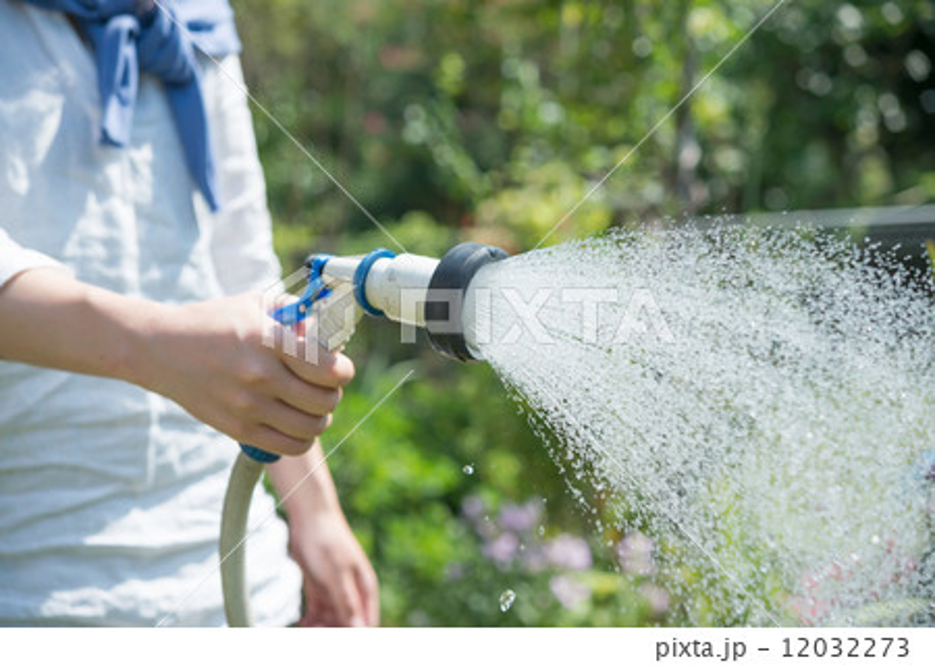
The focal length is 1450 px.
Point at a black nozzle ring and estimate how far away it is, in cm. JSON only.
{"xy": [453, 296], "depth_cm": 93.4}
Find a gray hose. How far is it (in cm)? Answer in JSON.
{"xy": [237, 541], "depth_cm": 112.0}
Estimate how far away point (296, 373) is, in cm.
97.4
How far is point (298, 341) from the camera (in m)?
0.978
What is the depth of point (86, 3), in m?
1.116
